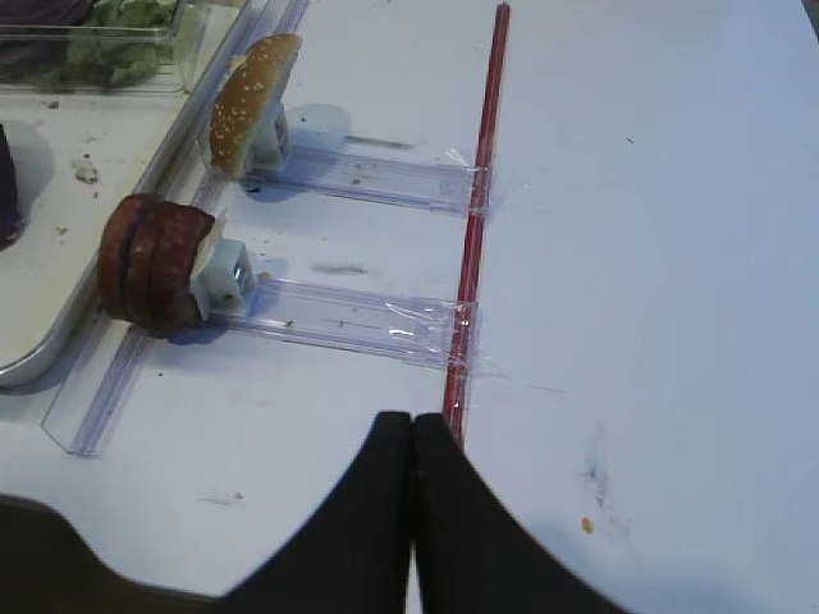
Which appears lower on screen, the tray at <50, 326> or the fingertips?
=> the fingertips
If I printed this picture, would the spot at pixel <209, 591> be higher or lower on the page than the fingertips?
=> lower
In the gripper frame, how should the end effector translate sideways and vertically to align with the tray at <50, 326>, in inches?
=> left: 6.7 inches and down: 2.0 inches
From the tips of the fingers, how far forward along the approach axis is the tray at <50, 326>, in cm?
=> 17.1 centimetres
